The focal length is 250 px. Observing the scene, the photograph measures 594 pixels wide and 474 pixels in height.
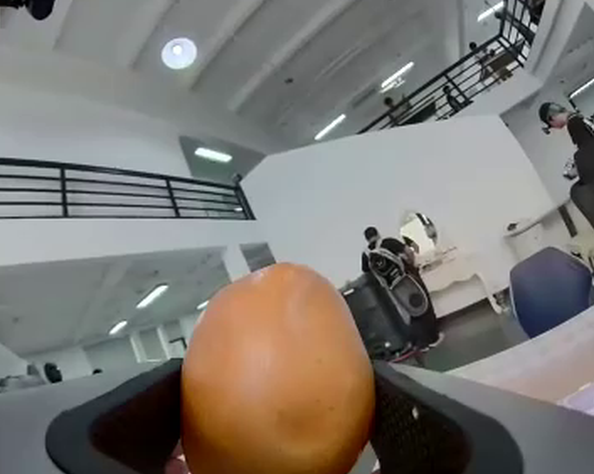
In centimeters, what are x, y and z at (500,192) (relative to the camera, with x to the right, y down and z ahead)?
(244.2, -53.2, 262.9)

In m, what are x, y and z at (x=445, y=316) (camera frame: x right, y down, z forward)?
(1.899, 1.001, 2.959)

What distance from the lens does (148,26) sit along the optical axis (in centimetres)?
316.4

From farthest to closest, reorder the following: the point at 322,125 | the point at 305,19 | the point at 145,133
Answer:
1. the point at 322,125
2. the point at 305,19
3. the point at 145,133

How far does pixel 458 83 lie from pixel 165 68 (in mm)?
6036

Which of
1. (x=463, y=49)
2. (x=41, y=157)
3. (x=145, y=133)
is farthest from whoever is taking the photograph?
(x=463, y=49)

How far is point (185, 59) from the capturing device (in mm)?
3042

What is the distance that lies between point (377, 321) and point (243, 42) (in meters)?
5.583

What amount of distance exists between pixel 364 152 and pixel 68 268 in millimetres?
3838

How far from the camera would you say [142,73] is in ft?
12.745

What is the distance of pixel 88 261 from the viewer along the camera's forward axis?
1965 millimetres

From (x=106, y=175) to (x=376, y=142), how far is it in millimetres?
3631

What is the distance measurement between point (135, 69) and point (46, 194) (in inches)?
129.79

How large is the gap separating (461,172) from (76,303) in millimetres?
5742

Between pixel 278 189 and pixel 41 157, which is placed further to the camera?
pixel 278 189

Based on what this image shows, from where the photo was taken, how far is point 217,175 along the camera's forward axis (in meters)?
5.855

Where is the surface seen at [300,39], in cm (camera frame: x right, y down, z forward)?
(16.3, -429.9, 473.7)

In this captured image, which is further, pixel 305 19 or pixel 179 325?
pixel 179 325

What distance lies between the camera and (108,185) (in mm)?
2676

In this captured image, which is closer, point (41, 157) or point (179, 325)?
point (41, 157)

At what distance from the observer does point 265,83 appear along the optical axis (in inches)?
216.21

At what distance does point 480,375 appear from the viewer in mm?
578

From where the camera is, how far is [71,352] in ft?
15.111
